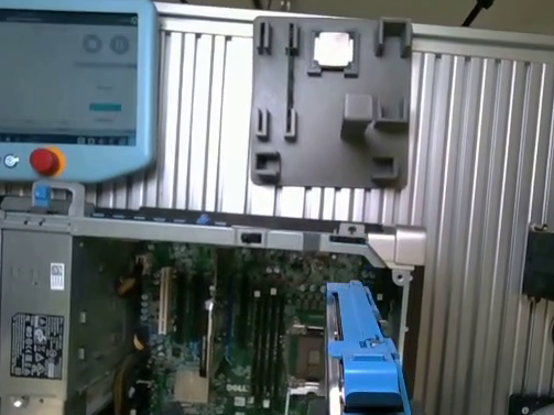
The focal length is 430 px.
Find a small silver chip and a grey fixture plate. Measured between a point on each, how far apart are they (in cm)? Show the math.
Small silver chip: pixel (336, 50), depth ≈ 54.9 cm
Grey fixture plate: pixel (330, 105), depth ≈ 56.6 cm
Gap in the image plane ≈ 6.6 cm
Depth gap = 56.6 - 54.9 = 1.7 cm
Straight-line distance = √(gap in the image plane² + depth gap²) = √(6.6² + 1.7²) = 6.8 cm
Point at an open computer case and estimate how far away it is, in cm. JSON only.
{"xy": [377, 243], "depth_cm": 41.7}
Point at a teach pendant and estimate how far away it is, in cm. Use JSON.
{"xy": [68, 82], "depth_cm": 53.5}
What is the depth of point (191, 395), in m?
0.57
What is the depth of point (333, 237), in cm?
43.1
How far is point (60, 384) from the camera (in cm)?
42.4
